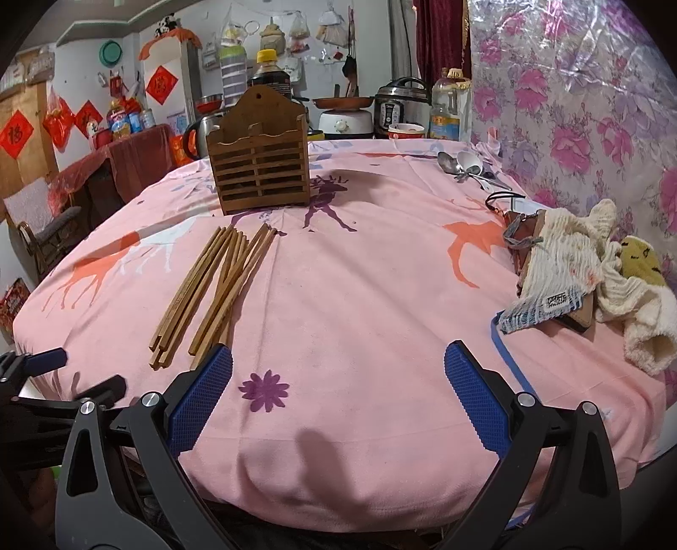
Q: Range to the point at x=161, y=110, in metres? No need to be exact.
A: Approximately 1.79 metres
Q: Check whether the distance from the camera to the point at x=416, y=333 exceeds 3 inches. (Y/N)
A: Y
